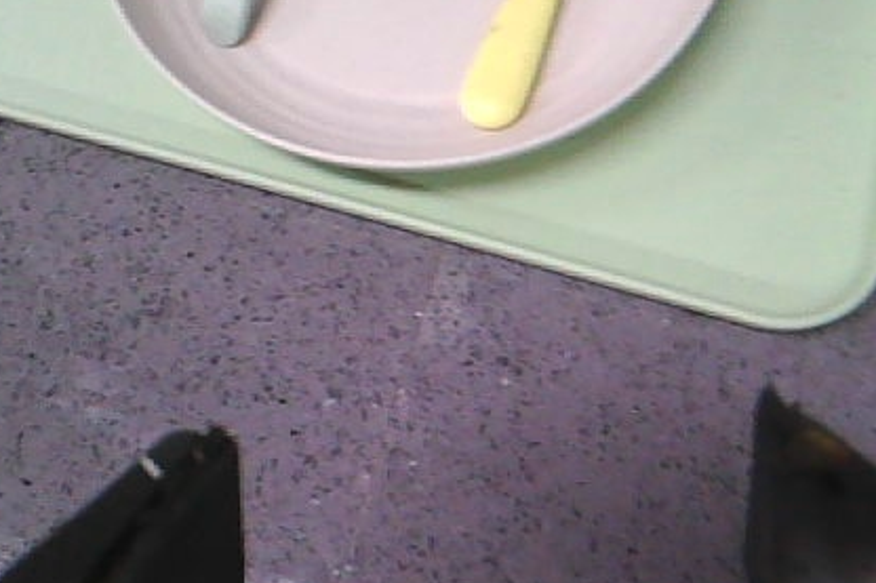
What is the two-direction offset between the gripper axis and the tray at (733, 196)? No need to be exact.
Right 8 cm / down 4 cm.
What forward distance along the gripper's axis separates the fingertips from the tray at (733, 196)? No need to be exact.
23 cm.
